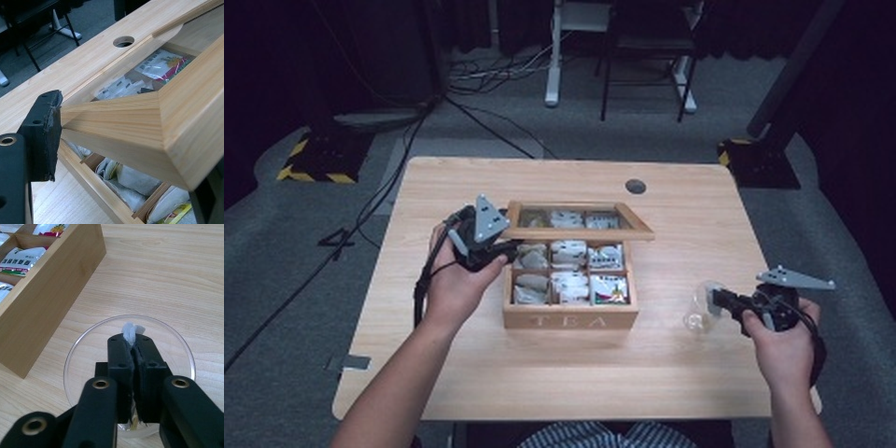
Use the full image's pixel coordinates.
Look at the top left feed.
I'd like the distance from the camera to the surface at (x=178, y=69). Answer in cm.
~28.5 centimetres
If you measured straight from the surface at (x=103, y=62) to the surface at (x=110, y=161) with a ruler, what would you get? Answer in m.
~0.285 metres
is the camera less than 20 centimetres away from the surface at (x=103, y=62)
Nope
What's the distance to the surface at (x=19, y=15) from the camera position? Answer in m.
~1.411 metres
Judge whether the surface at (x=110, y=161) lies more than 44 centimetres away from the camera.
Nope
